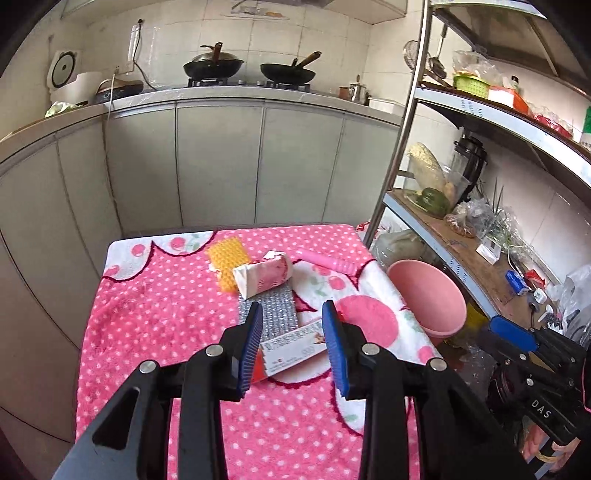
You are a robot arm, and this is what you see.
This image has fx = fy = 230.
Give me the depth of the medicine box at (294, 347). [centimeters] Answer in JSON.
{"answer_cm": 25.2}
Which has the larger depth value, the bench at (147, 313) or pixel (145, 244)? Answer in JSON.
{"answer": "pixel (145, 244)"}
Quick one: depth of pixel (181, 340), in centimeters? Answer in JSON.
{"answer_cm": 25.4}
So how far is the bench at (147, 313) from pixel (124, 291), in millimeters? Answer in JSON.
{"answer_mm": 67}
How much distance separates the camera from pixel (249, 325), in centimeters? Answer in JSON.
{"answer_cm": 9.9}
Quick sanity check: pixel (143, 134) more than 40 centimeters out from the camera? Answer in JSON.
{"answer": true}
